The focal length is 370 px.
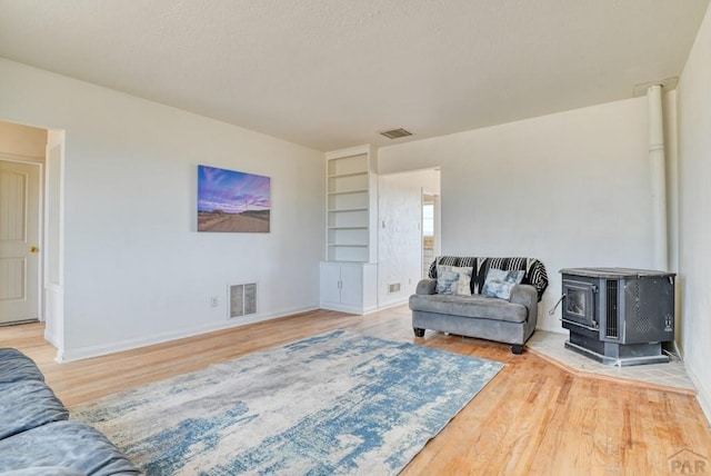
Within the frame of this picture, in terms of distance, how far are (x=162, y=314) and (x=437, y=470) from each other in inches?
130

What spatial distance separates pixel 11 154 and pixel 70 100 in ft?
6.62

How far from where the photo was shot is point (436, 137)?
5066 millimetres

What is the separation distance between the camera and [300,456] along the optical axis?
1.80 metres

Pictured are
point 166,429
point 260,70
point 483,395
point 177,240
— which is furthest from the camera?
point 177,240

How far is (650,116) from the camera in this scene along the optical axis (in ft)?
11.3

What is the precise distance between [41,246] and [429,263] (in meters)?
6.24

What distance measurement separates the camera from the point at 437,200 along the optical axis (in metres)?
7.50

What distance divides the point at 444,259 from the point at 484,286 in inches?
26.6

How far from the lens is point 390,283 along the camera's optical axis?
5984 mm

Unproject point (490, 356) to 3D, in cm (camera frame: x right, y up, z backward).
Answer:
(125, -110, -339)

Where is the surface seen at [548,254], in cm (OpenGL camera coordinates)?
(222, -19, -420)

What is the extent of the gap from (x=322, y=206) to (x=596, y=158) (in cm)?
373

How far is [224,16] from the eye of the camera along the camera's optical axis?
7.70ft

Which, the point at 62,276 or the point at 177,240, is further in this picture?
the point at 177,240

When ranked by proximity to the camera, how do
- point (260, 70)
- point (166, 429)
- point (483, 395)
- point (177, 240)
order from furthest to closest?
1. point (177, 240)
2. point (260, 70)
3. point (483, 395)
4. point (166, 429)

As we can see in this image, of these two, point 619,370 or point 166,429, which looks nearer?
point 166,429

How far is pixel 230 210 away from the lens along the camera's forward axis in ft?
14.8

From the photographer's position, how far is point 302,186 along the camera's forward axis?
557cm

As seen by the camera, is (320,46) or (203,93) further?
(203,93)

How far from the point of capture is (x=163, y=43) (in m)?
2.67

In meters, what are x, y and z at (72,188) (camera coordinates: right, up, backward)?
(-2.53, 0.44, -3.27)

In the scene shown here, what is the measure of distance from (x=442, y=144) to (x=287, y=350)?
133 inches
